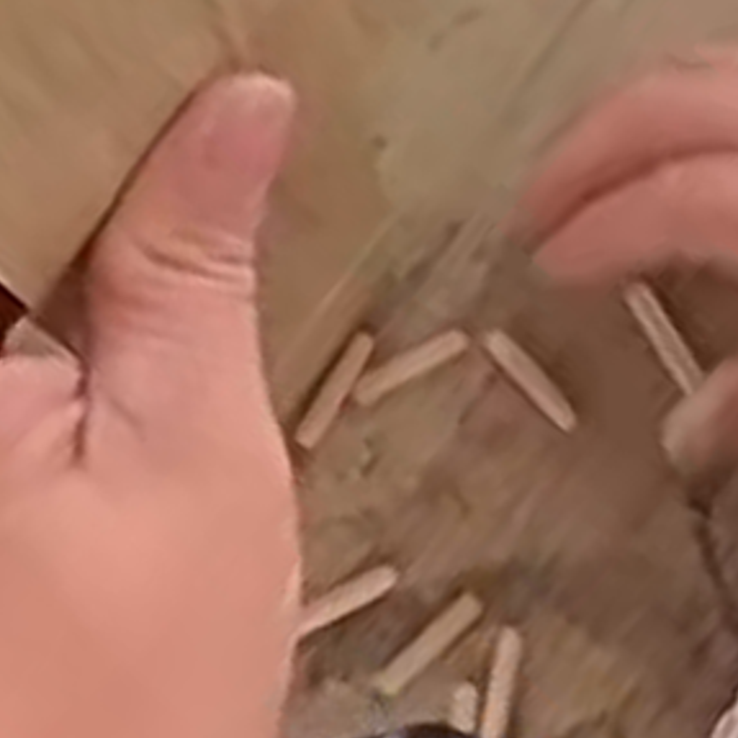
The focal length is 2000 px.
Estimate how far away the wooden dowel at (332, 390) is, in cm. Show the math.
Endpoints: (371, 332), (296, 447)
True span ≈ 3.3 cm
Span in the image = √((371 - 296)² + (447 - 332)²) = 137 px
Distance from the camera = focal length · true span / span in the image = 2000 · 3.3 / 137 = 48.2 cm
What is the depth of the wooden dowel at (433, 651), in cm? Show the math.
Endpoints: (376, 696), (478, 598)
True span ≈ 3.3 cm
Span in the image = √((478 - 376)² + (696 - 598)²) = 141 px
Distance from the camera = focal length · true span / span in the image = 2000 · 3.3 / 141 = 46.8 cm
